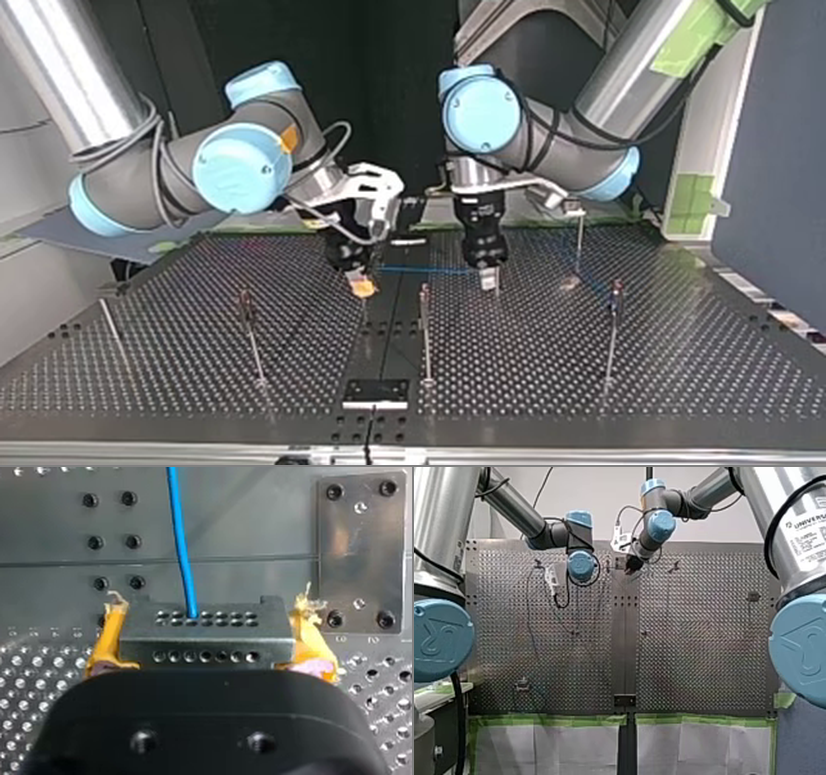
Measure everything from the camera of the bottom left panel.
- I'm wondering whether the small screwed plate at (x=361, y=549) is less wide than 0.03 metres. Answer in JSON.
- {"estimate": false}
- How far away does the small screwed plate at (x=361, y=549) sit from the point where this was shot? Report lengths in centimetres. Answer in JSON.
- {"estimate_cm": 29.2}
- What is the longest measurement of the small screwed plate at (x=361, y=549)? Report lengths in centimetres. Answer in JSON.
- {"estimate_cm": 9.8}
